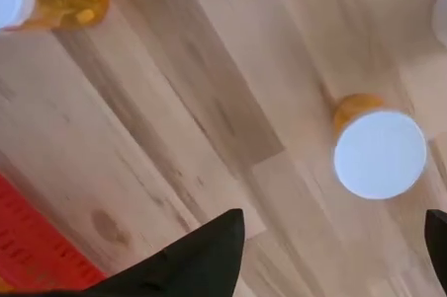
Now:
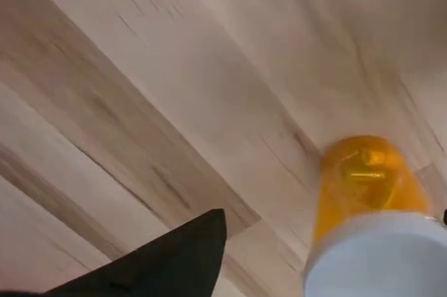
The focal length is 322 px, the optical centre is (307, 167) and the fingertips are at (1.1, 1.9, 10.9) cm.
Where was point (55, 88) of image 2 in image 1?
[164, 33]
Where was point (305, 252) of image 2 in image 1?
[312, 182]
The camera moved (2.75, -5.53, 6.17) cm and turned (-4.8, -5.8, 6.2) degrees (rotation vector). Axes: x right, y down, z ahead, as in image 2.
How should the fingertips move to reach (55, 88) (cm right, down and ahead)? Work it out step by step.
Same point in image 1: (164, 33)
Lens distortion: small
Without the rotation = (164, 33) rotated by (4.8, 5.8, -6.2) degrees = (182, 21)
Shift in x = 182 − 55 = 127 px
Pixels from centre = 182 − 307 = -125 px
Depth = (focal length × move right − pixels from centre × move ahead) ÷ shift = (322 × 2.75 − (-125) × 6.17) ÷ 127 = (885.5 − (-771.25)) ÷ 127 = 1656.75 ÷ 127 = 13.0 cm
Right of the camera ≈ -10.3 cm
Down from the camera ≈ -3.3 cm
From the fingertips = (right, down, depth) − fingertips = (-10.3, -3.3, 13.0) − (1.1, 1.9, 10.9) = (-11.4, -5.2, 2.1) cm
Between the fingers? no
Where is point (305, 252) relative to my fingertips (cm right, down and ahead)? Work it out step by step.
Same point in image 1: (312, 182)
Lens distortion: small
Without the rotation = (312, 182) rotated by (4.8, 5.8, -6.2) degrees = (345, 153)
Shift in y = 153 − 252 = -99 px
Pixels from centre = 153 − 167 = -14 px
Depth = (focal length × move down − pixels from centre × move ahead) ÷ shift = (322 × (-5.53) − (-14) × 6.17) ÷ (-99) = (-1780.66 − (-86.38)) ÷ (-99) = -1694.28 ÷ (-99) = 17.1 cm
Right of the camera = (x − centre x) × depth ÷ focal length = (305 − 307) × 17.1 ÷ 322 = -0.1 cm
Down from the camera = (y − centre y) × depth ÷ focal length = (252 − 167) × 17.1 ÷ 322 = 4.5 cm
From the fingertips = (right, down, depth) − fingertips = (-0.1, 4.5, 17.1) − (1.1, 1.9, 10.9) = (-1.2, 2.6, 6.2) cm
Between the fingers? no
